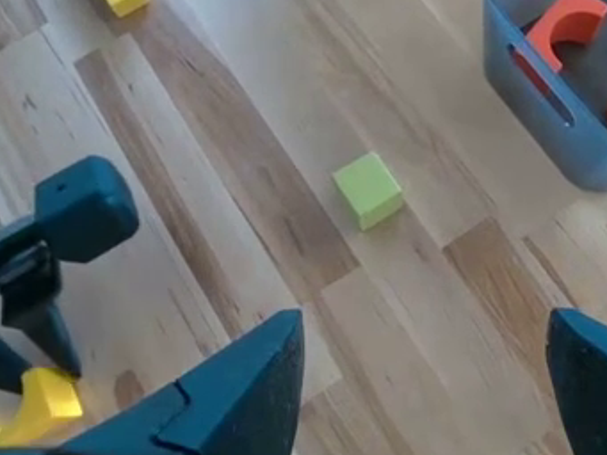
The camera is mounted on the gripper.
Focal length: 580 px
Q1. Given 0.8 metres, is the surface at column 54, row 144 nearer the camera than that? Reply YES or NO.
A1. YES

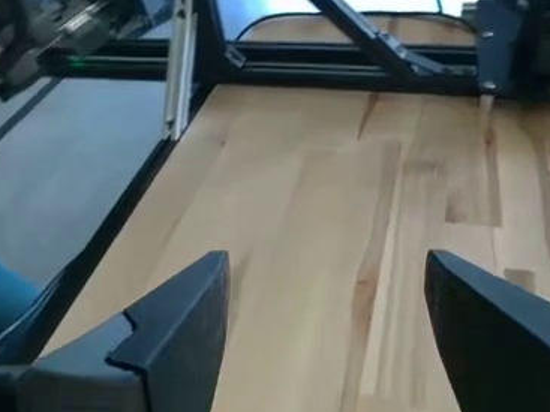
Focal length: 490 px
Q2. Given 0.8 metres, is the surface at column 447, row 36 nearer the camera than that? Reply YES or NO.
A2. YES

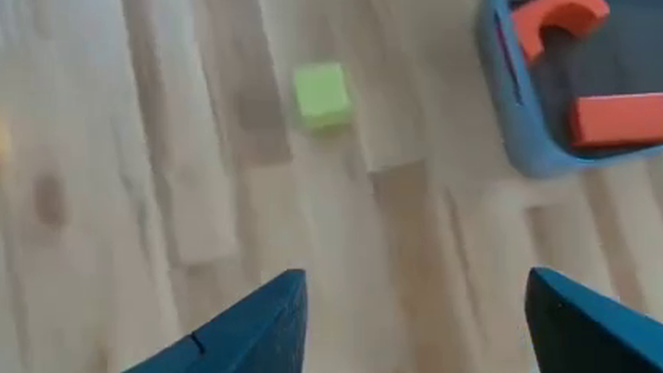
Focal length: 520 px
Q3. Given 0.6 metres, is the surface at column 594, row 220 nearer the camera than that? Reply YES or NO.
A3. YES

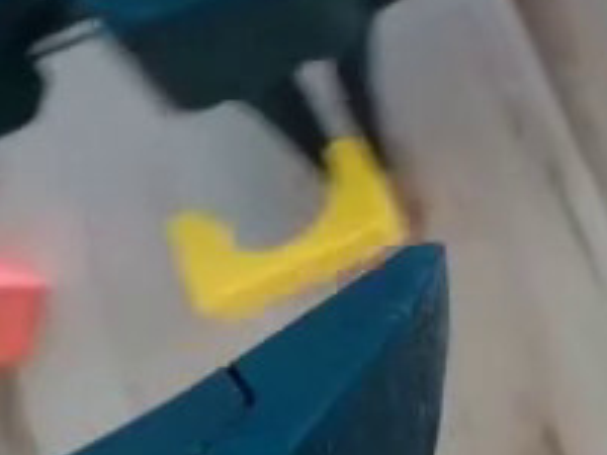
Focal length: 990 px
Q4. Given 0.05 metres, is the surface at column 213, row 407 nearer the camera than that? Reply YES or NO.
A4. NO

